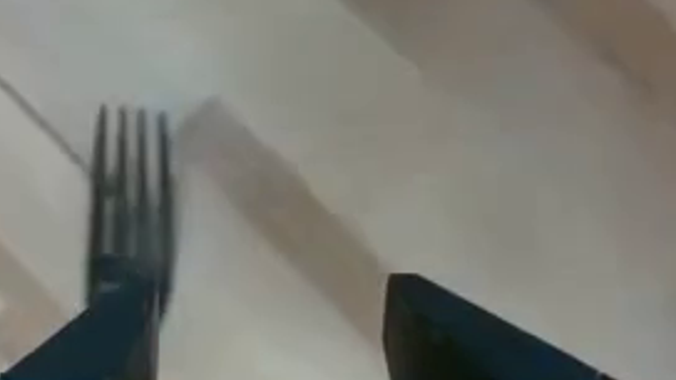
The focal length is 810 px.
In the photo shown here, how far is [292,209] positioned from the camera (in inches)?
9.03

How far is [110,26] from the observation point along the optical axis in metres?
0.23

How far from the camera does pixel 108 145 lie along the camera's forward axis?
0.23 m

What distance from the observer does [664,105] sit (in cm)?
23.0

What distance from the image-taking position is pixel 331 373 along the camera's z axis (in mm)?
229

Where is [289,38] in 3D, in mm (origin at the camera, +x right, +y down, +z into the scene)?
(-14, -43, 229)

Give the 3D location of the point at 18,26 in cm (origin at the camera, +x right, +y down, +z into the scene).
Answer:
(-9.5, -4.9, 22.9)

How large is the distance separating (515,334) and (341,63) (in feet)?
0.48

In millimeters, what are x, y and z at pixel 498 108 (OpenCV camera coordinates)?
(42, -22, 230)

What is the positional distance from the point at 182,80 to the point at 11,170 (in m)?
0.06

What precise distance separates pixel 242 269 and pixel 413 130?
61mm

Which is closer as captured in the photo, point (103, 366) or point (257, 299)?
point (103, 366)

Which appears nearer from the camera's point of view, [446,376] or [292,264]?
[446,376]

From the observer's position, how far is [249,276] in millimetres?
229

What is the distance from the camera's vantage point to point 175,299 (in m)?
0.23

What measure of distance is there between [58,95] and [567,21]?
0.472 ft

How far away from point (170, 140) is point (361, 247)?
6.2 cm

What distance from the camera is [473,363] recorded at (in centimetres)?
8.4

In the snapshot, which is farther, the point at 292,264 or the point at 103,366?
the point at 292,264

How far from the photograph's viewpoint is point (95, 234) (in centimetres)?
22.8
